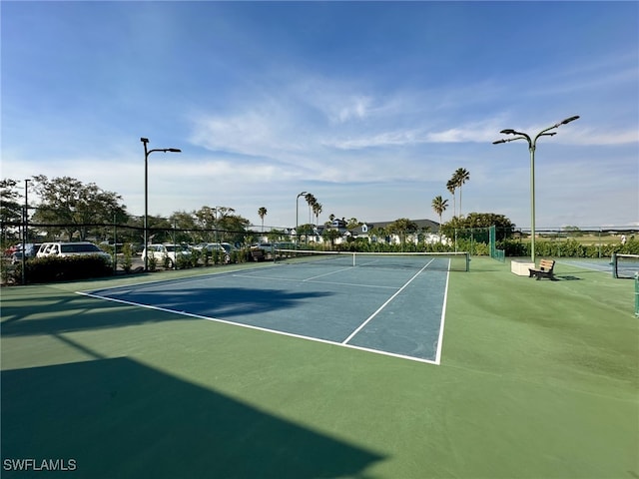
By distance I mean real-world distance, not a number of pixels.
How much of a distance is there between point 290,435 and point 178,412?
1.36 meters

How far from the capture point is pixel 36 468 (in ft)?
8.64

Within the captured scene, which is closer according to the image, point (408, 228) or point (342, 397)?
point (342, 397)

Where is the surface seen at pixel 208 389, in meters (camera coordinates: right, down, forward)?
(-1.44, 1.95, 3.93)

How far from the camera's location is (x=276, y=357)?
4.99 m

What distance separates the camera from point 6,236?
12664 millimetres

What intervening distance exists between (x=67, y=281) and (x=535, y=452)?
17.5m

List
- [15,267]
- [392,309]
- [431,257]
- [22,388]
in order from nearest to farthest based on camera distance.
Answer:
[22,388] → [392,309] → [15,267] → [431,257]

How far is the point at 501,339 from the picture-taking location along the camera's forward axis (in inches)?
230

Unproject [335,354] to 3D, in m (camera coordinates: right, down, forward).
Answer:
(0.28, 1.94, 5.09)

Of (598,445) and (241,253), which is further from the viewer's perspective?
(241,253)

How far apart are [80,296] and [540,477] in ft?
41.4

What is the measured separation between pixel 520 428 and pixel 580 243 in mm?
30591

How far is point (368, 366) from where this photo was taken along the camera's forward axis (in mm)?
4621

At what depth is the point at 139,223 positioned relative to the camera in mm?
20859

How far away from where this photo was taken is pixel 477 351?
206 inches

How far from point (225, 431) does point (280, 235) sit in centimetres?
2518

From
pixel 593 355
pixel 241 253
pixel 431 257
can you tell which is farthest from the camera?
pixel 431 257

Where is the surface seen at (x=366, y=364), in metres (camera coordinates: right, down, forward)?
(0.73, 1.94, 4.69)

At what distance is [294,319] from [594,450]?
18.1ft

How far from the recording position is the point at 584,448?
9.23 ft

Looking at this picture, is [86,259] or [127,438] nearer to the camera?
[127,438]

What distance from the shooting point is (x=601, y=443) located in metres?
2.89
